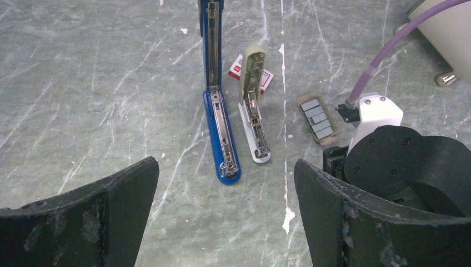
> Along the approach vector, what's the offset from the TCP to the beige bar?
6.9 inches
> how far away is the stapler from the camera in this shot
14.1 inches
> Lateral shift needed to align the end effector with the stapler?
left by 0.7 inches
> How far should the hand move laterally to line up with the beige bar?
right by 1.3 inches
